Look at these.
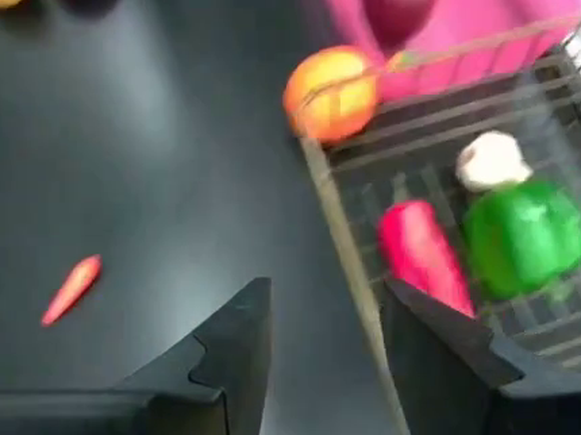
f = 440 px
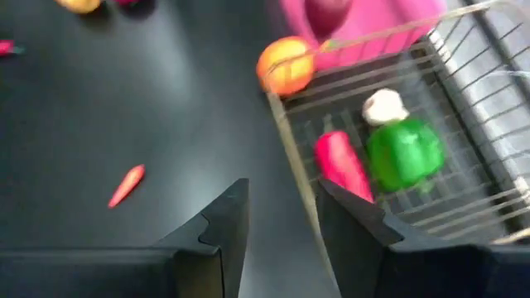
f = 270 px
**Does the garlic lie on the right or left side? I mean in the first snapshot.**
Right

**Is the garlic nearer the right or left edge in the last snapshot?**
Right

